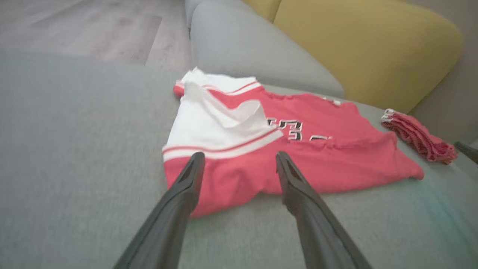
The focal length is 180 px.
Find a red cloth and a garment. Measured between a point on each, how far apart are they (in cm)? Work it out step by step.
Red cloth: at (434, 148), depth ≈ 35.8 cm
Garment: at (239, 122), depth ≈ 22.6 cm
Offset in the image plane ≈ 40.5 cm
Depth offset = 35.8 − 22.6 = 13.2 cm
Straight-line distance = √(offset in the image plane² + depth offset²) = √(40.5² + 13.2²) = 42.6 cm
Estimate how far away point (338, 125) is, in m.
0.347
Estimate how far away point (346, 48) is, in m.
0.782
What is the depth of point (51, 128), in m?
0.185
